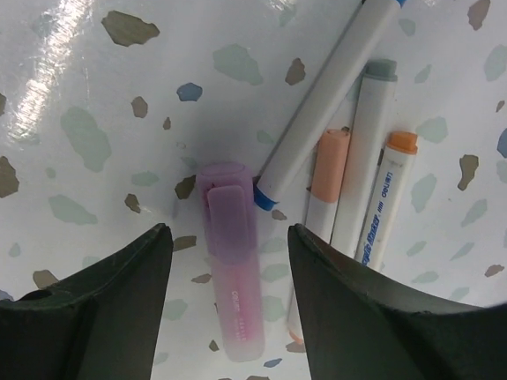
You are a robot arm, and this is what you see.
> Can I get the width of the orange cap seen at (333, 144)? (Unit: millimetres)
12 mm
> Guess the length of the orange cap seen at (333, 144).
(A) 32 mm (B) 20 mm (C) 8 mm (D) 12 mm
(A) 32 mm
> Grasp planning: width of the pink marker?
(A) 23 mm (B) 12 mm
(A) 23 mm
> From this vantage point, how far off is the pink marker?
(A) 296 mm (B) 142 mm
(B) 142 mm
